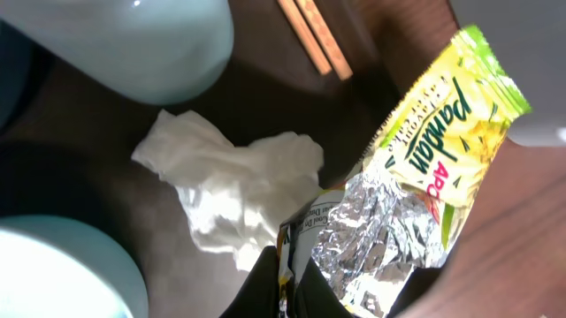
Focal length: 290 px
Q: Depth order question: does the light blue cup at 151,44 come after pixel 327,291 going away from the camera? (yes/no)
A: Yes.
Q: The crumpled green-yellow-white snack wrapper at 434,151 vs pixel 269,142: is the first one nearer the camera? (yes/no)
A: Yes.
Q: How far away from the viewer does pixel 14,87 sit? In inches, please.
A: The camera is 5.3 inches from pixel 14,87.
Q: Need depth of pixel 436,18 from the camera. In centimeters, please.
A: The depth is 17.1 centimeters.
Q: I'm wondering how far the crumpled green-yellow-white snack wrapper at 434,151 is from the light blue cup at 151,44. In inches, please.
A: Just about 5.6 inches.
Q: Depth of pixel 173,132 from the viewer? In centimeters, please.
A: 13.5 centimeters.
